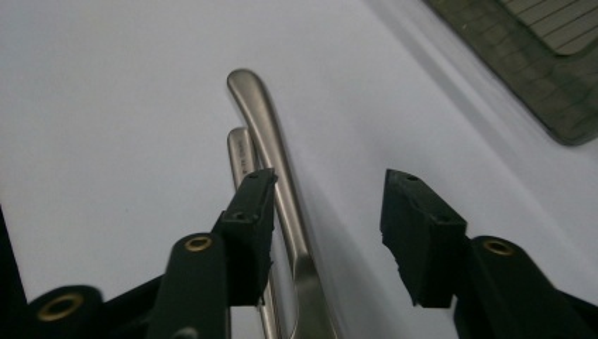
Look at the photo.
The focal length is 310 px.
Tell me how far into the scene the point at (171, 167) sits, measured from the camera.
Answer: ~155 millimeters.
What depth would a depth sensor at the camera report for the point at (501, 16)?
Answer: ~150 millimeters.
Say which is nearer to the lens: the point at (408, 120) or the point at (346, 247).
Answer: The point at (346, 247).
